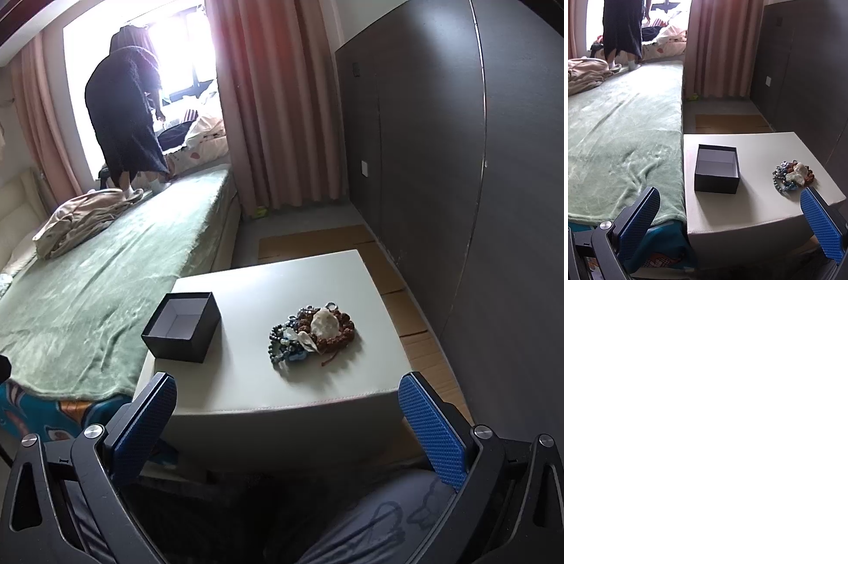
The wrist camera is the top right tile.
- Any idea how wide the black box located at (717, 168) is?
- Roughly 4.2 inches.
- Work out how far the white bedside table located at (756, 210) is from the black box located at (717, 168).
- Roughly 5.4 inches.
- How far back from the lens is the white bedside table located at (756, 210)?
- Roughly 14.8 inches.
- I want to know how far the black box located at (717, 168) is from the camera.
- Roughly 16.4 inches.
